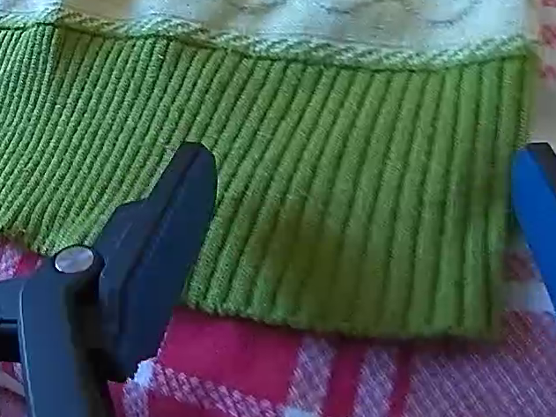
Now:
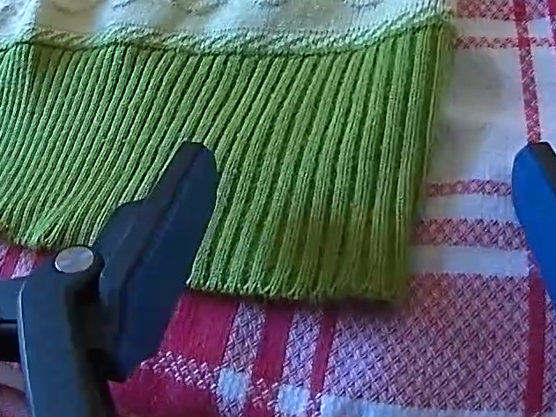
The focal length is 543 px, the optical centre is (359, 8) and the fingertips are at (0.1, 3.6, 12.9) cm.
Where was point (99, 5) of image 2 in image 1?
out of view
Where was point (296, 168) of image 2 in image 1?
[375, 196]
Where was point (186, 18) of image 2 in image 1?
[238, 15]
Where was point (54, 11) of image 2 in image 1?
out of view
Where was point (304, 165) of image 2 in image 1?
[384, 193]
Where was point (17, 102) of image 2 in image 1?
[35, 89]
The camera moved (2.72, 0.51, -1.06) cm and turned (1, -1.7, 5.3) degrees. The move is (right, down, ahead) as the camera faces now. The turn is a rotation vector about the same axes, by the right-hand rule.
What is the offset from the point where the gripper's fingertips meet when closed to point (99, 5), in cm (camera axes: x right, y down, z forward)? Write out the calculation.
Match in image 1: out of view, so can't triangulate
Estimated depth ≈ 19.3 cm
Right of the camera ≈ -10.1 cm
Down from the camera ≈ -0.1 cm
Offset = (right, down, depth) - fingertips = (-10.1, -0.1, 19.3) - (0.1, 3.6, 12.9) = (-10.2, -3.7, 6.4) cm
Would closing now pinch that exact spot? no
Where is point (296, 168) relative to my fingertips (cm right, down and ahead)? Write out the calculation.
Match in image 1: (375, 196)
Lens distortion: small
Corrected for the turn = (375, 196) rotated by (-1, 1.7, -5.3) degrees = (409, 204)
Disparity in x = 409 - 296 = 113 px
Pixels from centre = 409 - 359 = 50 px
Depth = (focal length × move right - pixels from centre × move ahead) / disparity = (543 × 2.72 - 50 × (-1.06)) / 113 = (1476.96 - (-53)) / 113 = 1529.96 / 113 = 13.5 cm
Right of the camera = (x - centre x) × depth / focal length = (296 - 359) × 13.5 / 543 = -1.6 cm
Down from the camera = (y - centre y) × depth / focal length = (168 - 8) × 13.5 / 543 = 4.0 cm
Offset = (right, down, depth) - fingertips = (-1.6, 4.0, 13.5) - (0.1, 3.6, 12.9) = (-1.7, 0.4, 0.6) cm
Would closing now pinch that exact spot? yes
